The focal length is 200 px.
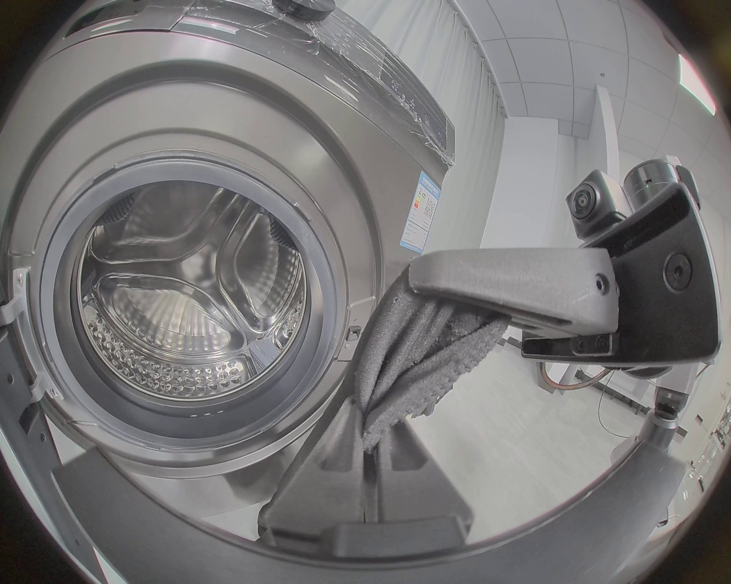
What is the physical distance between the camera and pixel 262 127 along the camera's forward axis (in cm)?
11.9

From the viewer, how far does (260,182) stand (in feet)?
0.448

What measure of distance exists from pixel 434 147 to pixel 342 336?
29.5 cm

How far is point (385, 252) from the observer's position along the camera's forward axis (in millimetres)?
257

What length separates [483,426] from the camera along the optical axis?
28.36 inches

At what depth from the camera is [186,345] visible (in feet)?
1.133

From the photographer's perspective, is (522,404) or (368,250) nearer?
(368,250)

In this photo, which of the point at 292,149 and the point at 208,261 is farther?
the point at 208,261

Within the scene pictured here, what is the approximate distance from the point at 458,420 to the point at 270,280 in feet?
3.105

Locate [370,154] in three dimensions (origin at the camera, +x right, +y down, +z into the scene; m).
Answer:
(0.006, -0.146, 0.184)

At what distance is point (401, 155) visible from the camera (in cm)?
20.9

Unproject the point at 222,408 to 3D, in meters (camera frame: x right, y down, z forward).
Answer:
(-0.217, 0.179, 0.233)

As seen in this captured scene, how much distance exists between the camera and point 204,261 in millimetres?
339

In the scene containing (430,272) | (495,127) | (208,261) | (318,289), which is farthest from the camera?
(495,127)

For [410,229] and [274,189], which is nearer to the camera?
[274,189]

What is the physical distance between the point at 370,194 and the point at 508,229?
247.1 cm

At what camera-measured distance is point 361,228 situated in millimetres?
221

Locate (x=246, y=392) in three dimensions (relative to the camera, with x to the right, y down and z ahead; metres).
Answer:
(-0.188, 0.161, 0.265)

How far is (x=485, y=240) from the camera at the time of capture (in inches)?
82.60

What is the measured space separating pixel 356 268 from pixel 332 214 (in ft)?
0.239

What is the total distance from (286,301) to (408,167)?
1.507 feet

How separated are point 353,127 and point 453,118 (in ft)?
4.865

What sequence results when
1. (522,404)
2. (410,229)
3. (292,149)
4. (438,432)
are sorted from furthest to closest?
(522,404) → (438,432) → (410,229) → (292,149)
